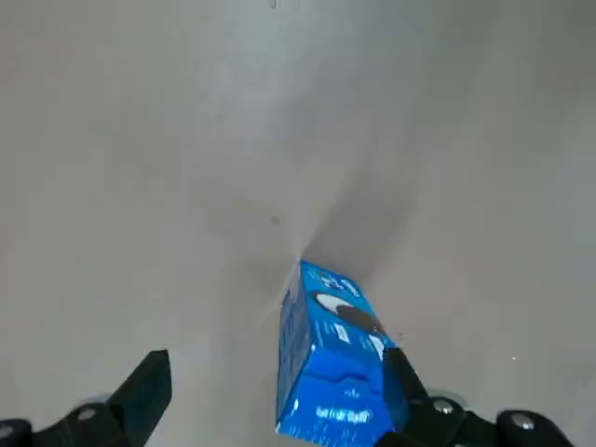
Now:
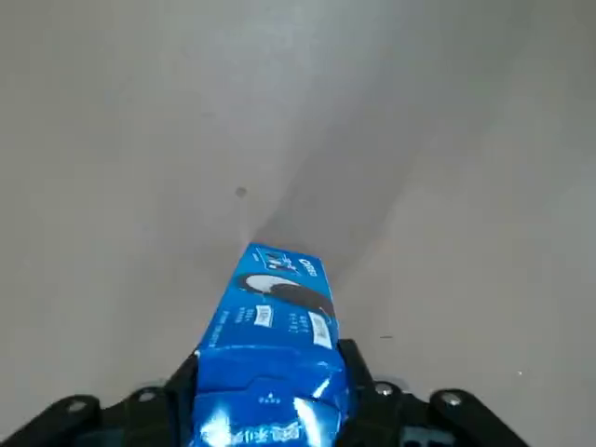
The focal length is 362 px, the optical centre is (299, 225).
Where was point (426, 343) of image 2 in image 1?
[435, 337]
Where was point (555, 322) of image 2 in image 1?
[541, 313]
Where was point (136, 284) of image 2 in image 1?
[190, 303]
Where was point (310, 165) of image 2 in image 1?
[331, 195]
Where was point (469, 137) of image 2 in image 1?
[463, 164]
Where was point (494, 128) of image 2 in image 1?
[482, 156]
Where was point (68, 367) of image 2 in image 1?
hidden
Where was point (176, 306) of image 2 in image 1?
[225, 319]
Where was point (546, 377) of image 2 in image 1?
[536, 359]
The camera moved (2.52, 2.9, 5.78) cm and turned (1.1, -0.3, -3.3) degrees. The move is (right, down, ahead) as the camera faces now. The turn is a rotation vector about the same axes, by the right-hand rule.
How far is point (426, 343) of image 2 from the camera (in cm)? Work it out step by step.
Same point in image 1: (435, 337)
Lens distortion: small
Without the rotation = (435, 337) rotated by (-1.1, 0.3, 3.3) degrees = (431, 353)
Disparity in y = 353 - 343 = 10 px
Pixels from centre = 353 - 225 = 128 px
Depth = (focal length · move down - pixels from centre · move ahead) / disparity = (362 · 2.9 - 128 · 5.78) / 10 = (1049.8 - 739.84) / 10 = 309.96 / 10 = 31.0 cm
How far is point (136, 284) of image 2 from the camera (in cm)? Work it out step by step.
Same point in image 1: (190, 303)
Lens distortion: small
Without the rotation = (190, 303) rotated by (-1.1, 0.3, 3.3) degrees = (187, 304)
Disparity in x = 187 - 136 = 51 px
Pixels from centre = 187 - 299 = -112 px
Depth = (focal length · move right - pixels from centre · move ahead) / disparity = (362 · 2.52 - (-112) · 5.78) / 51 = (912.24 - (-647.36)) / 51 = 1559.6 / 51 = 30.6 cm
